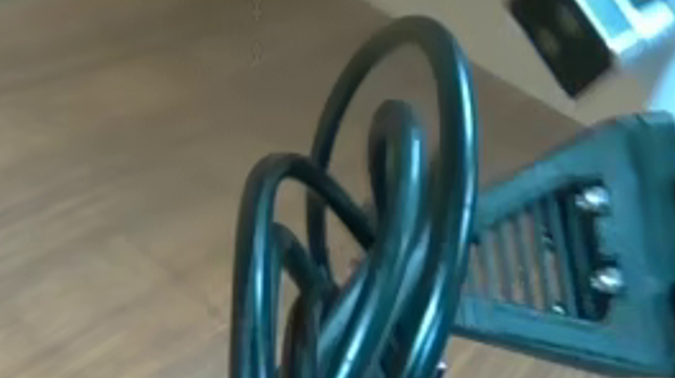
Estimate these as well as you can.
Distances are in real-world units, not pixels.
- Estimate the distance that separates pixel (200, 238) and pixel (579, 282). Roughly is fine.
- 384 mm
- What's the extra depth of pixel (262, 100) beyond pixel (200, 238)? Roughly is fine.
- 160 mm
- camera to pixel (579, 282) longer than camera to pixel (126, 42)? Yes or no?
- no
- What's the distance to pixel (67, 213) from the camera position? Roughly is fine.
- 550 mm
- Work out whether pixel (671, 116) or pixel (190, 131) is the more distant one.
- pixel (190, 131)
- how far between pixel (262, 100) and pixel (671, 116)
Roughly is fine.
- 527 mm
